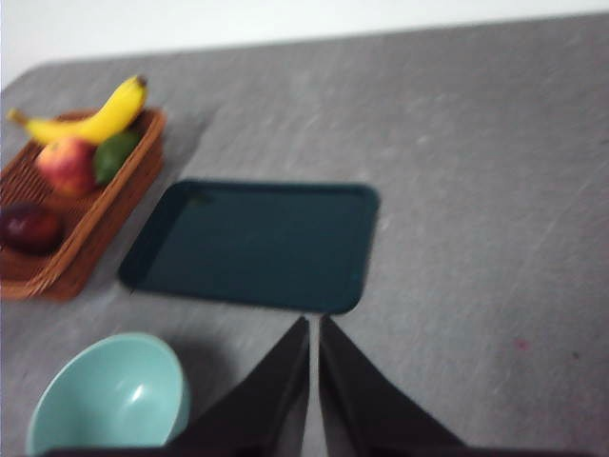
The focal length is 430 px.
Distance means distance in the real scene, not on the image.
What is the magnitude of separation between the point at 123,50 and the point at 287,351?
2.991 ft

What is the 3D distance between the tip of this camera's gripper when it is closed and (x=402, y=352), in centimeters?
25.5

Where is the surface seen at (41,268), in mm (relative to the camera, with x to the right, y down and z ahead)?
(-313, 47, 499)

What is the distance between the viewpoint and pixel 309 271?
1.381 ft

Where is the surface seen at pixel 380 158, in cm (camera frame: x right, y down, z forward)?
(8.0, -8.1, 50.7)

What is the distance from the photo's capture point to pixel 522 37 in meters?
0.601

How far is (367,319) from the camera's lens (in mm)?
380

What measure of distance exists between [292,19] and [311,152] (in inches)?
12.05

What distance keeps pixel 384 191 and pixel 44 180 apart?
0.447 metres

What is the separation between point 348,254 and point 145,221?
0.860 feet

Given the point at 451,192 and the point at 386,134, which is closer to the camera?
the point at 451,192

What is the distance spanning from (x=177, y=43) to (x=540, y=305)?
748 mm

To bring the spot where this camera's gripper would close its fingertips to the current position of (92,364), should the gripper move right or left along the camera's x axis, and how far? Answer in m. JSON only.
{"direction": "left", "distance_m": 0.180}

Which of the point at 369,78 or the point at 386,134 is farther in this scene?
the point at 369,78

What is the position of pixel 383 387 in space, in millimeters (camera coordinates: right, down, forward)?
(14, 31, 83)

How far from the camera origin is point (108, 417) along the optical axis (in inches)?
14.17

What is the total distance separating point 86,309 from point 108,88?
47.7 centimetres

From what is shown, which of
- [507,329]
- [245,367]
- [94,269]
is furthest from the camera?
[94,269]

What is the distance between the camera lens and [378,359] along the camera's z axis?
356mm

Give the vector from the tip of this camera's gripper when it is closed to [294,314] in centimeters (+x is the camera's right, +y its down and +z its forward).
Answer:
(-1.7, 5.2, 27.6)

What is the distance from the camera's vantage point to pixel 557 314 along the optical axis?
1.142 ft

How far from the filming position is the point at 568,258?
37.7cm

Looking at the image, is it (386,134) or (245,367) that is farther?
(386,134)

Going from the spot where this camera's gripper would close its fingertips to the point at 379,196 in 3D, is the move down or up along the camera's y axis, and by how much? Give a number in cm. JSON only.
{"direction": "up", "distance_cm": 6.3}

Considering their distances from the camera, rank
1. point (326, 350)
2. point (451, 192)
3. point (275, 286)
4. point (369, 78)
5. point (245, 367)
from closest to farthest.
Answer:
point (326, 350) < point (245, 367) < point (275, 286) < point (451, 192) < point (369, 78)

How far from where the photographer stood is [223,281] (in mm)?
436

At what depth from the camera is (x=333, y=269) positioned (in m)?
0.417
